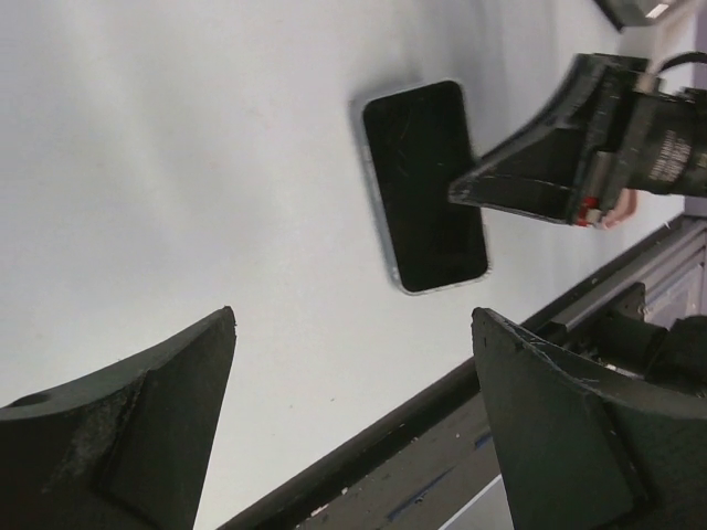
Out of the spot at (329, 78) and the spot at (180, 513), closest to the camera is the spot at (180, 513).
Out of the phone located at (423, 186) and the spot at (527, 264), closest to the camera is the phone located at (423, 186).
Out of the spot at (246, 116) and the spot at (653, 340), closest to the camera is the spot at (246, 116).
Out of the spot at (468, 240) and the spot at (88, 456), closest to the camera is the spot at (88, 456).
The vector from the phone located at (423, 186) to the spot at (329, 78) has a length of 98 mm.
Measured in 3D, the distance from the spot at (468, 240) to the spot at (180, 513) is 282 mm.
